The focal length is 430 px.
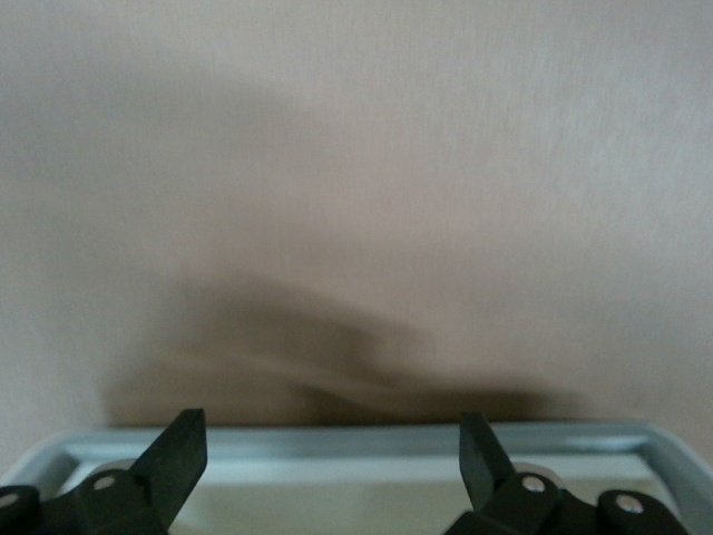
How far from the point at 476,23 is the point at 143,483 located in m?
0.172

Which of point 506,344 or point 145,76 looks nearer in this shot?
point 145,76

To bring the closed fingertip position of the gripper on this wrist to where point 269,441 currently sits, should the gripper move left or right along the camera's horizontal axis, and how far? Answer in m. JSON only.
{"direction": "left", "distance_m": 0.030}

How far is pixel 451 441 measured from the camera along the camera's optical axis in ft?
0.620

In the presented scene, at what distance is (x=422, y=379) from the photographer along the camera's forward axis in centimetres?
19.2

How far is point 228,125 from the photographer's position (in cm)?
15.5

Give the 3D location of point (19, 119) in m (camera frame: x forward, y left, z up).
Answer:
(0.154, 0.123, 0.055)

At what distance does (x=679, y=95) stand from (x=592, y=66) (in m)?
0.034

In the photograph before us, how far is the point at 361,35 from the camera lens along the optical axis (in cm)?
14.5

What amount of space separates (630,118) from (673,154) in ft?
0.074

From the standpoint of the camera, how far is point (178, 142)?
0.157 m

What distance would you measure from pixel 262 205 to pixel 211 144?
0.028 metres

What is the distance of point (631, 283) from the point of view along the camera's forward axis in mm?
176

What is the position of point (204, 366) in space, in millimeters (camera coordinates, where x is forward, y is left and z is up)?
(190, 69, -41)

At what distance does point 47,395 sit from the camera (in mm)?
196

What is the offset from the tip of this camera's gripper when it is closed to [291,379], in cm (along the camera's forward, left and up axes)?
(2.8, 2.0, 1.4)

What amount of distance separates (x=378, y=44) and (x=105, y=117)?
10.1 centimetres

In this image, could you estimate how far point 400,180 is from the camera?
16.2 cm

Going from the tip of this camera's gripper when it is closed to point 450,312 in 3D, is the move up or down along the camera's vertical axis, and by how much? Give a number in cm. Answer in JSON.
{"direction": "up", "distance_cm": 4.5}

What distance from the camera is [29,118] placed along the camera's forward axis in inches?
6.08

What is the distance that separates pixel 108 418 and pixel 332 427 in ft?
0.344

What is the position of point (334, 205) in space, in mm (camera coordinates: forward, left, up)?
(165, 10, 25)

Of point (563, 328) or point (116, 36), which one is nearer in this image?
point (116, 36)

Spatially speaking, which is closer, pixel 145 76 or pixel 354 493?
pixel 145 76

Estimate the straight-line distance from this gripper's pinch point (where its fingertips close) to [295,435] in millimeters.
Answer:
34
